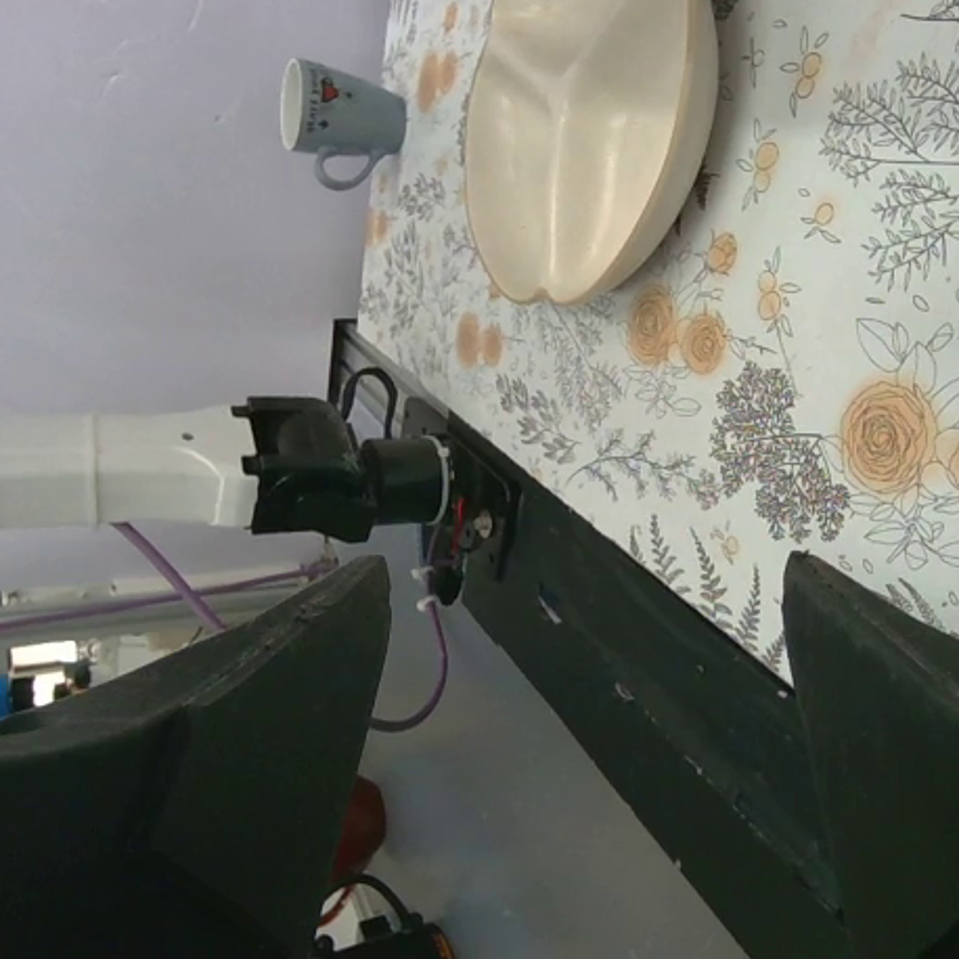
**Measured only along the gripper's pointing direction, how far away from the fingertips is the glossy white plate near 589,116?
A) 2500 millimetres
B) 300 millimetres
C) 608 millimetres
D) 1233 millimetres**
B)

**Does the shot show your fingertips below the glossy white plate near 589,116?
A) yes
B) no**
A)

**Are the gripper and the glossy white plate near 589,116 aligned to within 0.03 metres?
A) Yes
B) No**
B)

